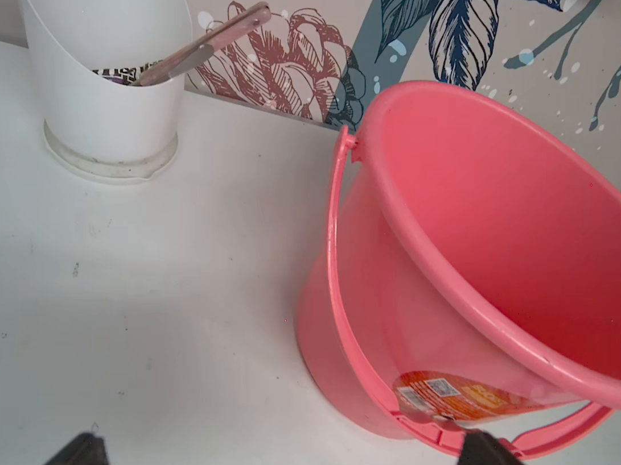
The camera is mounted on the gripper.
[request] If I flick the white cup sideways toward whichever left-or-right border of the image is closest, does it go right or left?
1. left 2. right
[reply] 1
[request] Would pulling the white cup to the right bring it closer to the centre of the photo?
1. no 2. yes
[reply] 2
